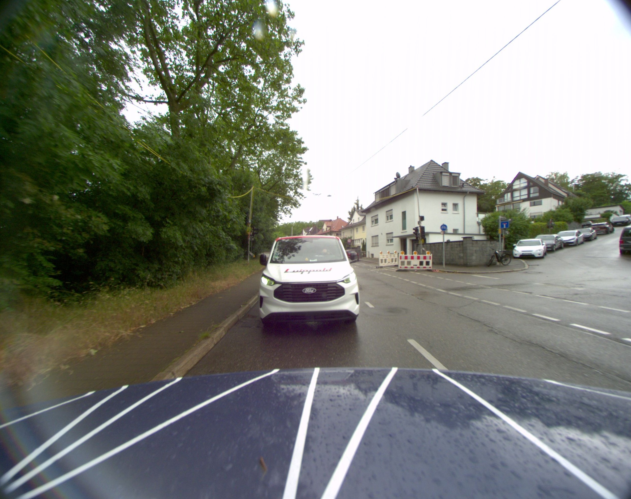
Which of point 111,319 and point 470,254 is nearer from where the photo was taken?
point 111,319

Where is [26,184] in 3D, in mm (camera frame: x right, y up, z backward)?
(-4150, 921, -3344)

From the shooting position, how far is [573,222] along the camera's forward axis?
3359 cm

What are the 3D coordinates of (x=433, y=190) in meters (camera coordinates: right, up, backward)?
(12.48, 6.22, -24.31)

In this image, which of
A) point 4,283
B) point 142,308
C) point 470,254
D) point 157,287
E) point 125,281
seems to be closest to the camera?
point 4,283

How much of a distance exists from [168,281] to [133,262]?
4.23ft

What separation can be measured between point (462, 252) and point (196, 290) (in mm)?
15718

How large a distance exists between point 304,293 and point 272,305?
62 cm

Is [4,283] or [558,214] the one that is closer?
[4,283]

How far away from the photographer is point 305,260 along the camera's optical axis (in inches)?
238

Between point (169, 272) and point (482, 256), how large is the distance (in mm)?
17253

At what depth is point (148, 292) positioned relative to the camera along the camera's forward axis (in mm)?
7312

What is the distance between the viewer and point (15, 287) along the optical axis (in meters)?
3.81

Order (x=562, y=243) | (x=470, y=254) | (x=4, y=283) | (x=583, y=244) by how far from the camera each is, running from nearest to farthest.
(x=4, y=283), (x=470, y=254), (x=562, y=243), (x=583, y=244)

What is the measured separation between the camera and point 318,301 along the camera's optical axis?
156 inches

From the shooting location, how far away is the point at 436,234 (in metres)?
21.0

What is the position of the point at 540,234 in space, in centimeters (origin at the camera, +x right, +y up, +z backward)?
(2490, 159, -2524)

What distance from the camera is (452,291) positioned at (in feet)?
28.0

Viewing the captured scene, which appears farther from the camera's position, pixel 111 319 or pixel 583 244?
pixel 583 244

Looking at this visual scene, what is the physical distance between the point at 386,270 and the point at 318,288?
13.5 meters

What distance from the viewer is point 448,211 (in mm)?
25166

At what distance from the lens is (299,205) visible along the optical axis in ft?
95.2

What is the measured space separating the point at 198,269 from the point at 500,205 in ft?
232
